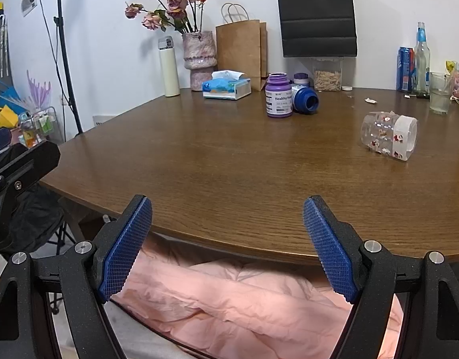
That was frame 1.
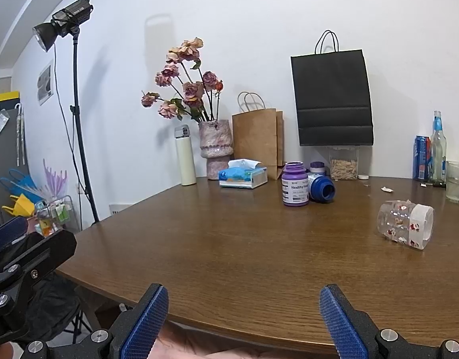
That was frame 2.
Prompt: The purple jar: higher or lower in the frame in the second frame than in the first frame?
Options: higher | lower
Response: lower

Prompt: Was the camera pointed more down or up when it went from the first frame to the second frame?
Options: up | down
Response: up

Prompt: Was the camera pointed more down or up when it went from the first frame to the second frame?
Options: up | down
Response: up

